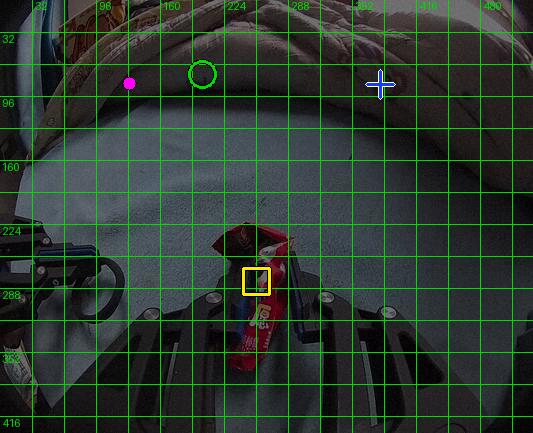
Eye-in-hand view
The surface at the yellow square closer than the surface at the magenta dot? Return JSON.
{"answer": true}
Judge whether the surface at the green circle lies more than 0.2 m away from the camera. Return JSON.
{"answer": true}
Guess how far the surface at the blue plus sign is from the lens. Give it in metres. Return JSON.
{"answer_m": 0.213}
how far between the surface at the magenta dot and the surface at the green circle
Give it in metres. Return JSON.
{"answer_m": 0.178}
